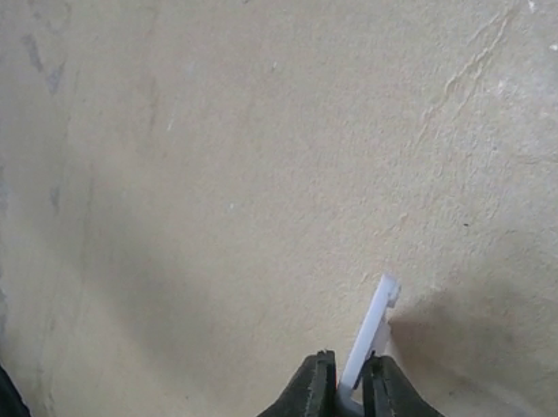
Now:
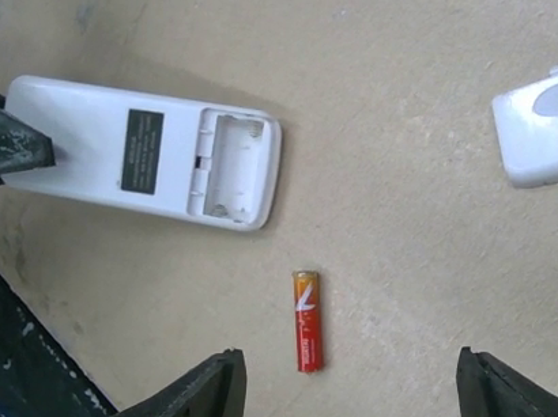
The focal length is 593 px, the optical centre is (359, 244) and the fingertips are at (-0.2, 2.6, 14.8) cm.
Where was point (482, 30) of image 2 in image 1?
[351, 234]
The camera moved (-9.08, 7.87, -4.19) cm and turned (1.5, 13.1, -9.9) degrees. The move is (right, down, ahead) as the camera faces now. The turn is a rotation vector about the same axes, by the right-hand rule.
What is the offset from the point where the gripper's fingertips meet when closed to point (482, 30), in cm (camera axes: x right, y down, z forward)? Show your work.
Match in image 1: (351, 234)
Lens distortion: small
Corrected for the turn = (351, 234) rotated by (-1.5, -13.1, 9.9) degrees = (214, 236)
Shift in x = 214 - 482 = -268 px
Pixels from centre = 214 - 359 = -145 px
Depth = (focal length * move right - pixels from centre * move ahead) / shift = (593 * (-9.08) - (-145) * (-4.19)) / (-268) = (-5384.44 - 607.55) / (-268) = -5991.99 / (-268) = 22.4 cm
Right of the camera = (x - centre x) * depth / focal length = (482 - 359) * 22.4 / 593 = 4.6 cm
Down from the camera = (y - centre y) * depth / focal length = (30 - 244) * 22.4 / 593 = -8.1 cm
Offset = (right, down, depth) - fingertips = (4.6, -8.1, 22.4) - (-0.2, 2.6, 14.8) = (4.8, -10.7, 7.6) cm
Is that point where the fingertips would close? no
